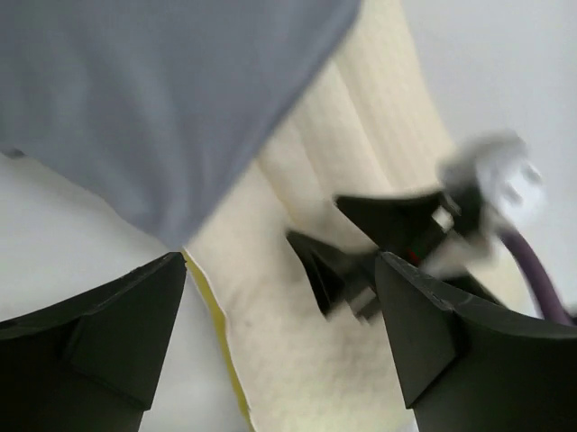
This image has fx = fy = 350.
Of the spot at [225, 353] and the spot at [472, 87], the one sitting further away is the spot at [472, 87].
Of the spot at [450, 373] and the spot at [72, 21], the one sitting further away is the spot at [72, 21].
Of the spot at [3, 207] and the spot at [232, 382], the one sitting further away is the spot at [232, 382].
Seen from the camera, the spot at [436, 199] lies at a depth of twenty-five centimetres.
